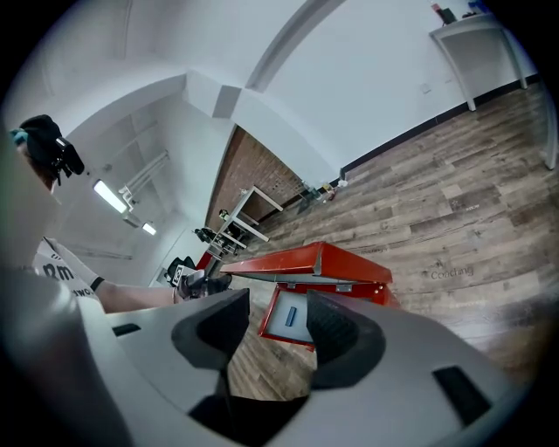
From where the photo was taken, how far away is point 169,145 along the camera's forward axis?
195.4cm

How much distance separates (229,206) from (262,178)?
1.575m

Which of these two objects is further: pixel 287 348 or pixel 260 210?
pixel 260 210

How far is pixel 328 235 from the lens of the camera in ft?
3.713

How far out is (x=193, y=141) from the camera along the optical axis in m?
1.753

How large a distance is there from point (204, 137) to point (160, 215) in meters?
4.499

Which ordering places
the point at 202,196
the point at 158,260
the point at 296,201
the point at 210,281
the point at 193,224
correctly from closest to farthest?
the point at 210,281 < the point at 296,201 < the point at 202,196 < the point at 158,260 < the point at 193,224

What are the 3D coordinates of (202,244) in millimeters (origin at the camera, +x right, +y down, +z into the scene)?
(-3264, 754, 5162)

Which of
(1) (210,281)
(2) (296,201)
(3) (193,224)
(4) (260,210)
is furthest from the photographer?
(3) (193,224)

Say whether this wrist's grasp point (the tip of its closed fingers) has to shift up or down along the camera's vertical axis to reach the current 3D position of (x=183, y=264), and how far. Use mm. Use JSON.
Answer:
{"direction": "down", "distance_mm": 481}

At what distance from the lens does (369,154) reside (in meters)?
1.160

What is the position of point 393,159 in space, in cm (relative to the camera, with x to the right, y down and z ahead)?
(106.1, -63.0, 91.7)

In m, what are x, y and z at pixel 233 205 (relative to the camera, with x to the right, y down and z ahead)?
(-1.129, -0.540, 3.185)

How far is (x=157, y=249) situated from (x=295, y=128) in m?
6.180

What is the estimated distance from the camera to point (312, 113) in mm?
1068

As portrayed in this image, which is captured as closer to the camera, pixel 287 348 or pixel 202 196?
pixel 287 348

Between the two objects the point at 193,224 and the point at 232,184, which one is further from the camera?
the point at 193,224

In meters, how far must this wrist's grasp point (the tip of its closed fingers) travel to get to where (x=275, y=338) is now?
0.328

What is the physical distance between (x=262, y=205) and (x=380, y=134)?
2.266m

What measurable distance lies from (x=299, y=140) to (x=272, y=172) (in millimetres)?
791

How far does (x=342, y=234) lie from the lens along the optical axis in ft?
3.295

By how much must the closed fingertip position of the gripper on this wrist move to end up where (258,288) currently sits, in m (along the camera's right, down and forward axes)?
(-0.237, 0.701, 1.425)

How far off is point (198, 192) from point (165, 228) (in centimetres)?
325.6

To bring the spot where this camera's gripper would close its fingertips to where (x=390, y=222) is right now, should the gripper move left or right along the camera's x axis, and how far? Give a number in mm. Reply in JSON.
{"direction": "right", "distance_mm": 731}

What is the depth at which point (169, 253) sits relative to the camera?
4423 mm

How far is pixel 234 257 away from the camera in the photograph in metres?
3.455

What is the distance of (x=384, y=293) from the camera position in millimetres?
149
